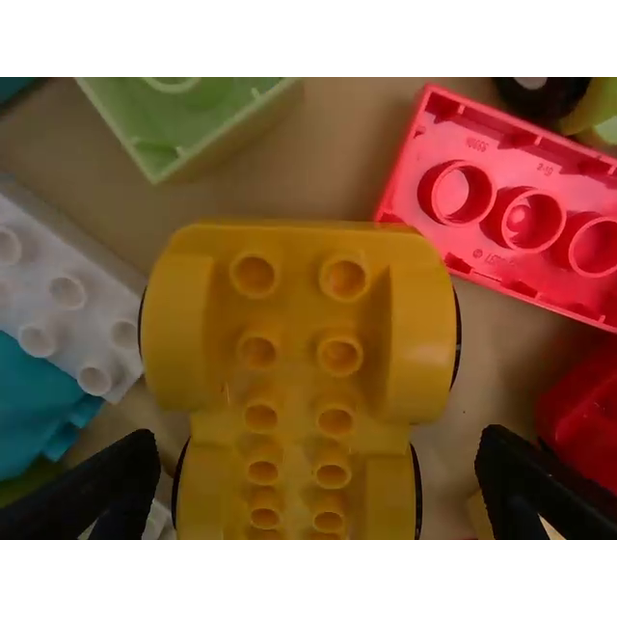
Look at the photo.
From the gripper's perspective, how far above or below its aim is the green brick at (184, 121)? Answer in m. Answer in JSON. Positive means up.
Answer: {"up_m": 0.074}
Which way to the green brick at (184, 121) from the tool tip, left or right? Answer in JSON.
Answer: {"answer": "left"}
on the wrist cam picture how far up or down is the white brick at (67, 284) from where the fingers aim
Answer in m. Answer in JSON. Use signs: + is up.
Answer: {"up_m": 0.039}
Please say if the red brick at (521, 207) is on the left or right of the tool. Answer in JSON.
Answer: {"answer": "right"}
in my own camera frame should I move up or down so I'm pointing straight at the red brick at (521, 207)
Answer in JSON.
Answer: {"answer": "up"}
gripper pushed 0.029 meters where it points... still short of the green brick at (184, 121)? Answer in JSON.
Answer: {"answer": false}
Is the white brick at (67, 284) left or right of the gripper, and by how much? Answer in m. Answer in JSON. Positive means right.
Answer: {"right_m": -0.060}
